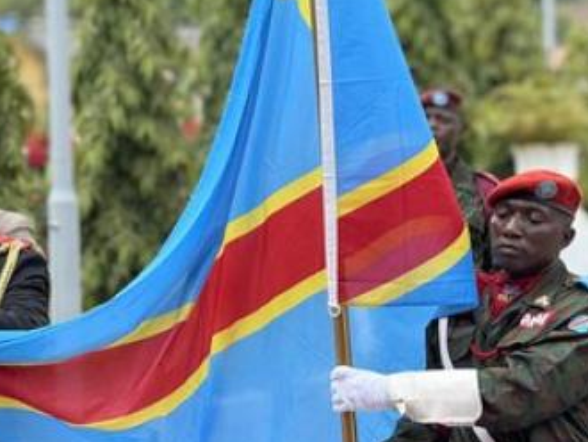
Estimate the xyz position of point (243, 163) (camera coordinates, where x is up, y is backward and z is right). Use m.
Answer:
(0.13, -6.54, -0.12)

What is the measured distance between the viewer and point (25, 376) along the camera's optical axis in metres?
6.64

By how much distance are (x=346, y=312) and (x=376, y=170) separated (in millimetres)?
330

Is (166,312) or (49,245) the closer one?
(166,312)

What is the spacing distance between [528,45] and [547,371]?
22.6 meters

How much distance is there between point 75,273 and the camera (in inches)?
657

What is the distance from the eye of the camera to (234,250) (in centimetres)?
654

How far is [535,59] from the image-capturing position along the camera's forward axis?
2835cm

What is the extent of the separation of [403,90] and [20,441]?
4.02ft

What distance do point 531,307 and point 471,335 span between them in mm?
186

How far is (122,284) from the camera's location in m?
19.1

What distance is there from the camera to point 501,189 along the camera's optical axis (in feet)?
20.5

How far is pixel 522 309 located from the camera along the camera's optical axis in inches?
247

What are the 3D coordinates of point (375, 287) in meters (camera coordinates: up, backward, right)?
(-0.15, -6.32, 0.18)

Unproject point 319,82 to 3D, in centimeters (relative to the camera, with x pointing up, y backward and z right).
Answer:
(30, -626, 6)

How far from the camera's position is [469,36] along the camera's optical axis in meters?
28.4

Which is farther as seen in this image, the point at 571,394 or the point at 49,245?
the point at 49,245

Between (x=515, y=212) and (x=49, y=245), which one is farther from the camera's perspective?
(x=49, y=245)

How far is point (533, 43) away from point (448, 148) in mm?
18755

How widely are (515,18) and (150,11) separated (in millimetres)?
10138

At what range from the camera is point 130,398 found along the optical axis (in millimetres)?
6627
